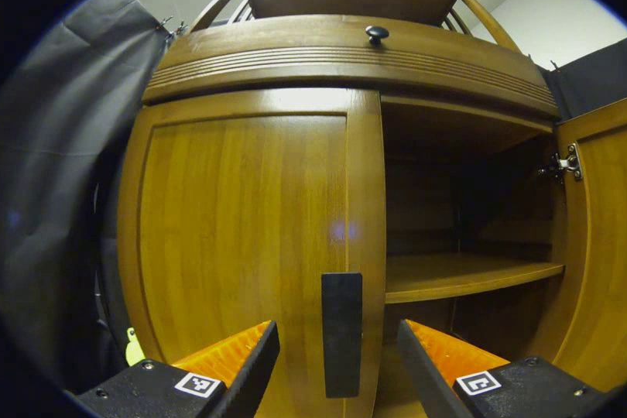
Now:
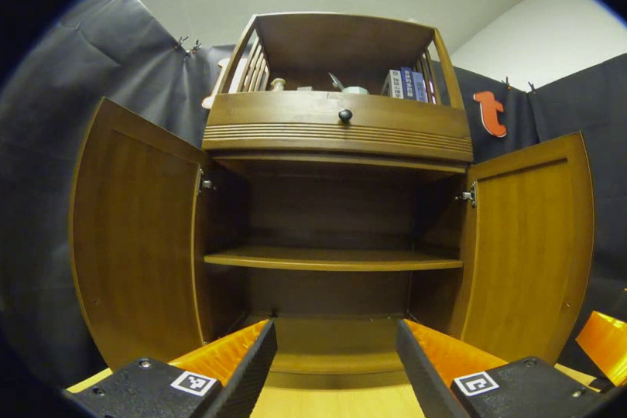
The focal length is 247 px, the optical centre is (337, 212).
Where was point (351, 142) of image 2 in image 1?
[391, 69]
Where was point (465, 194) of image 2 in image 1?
[561, 163]
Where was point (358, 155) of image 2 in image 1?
[403, 91]
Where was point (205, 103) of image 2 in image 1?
hidden
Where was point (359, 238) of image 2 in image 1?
[390, 240]
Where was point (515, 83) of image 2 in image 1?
[536, 60]
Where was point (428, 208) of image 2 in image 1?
[485, 193]
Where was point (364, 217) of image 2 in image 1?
[396, 211]
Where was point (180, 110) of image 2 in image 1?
hidden
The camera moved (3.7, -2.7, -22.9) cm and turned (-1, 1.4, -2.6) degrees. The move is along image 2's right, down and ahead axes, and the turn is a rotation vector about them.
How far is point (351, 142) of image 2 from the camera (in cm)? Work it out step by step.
Match in image 1: (391, 69)
Lens distortion: too large to triangulate
Depth by eye: about 44.9 cm
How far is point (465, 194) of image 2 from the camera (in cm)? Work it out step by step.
Match in image 1: (561, 163)
Lens distortion: too large to triangulate
Depth by eye: about 46.2 cm
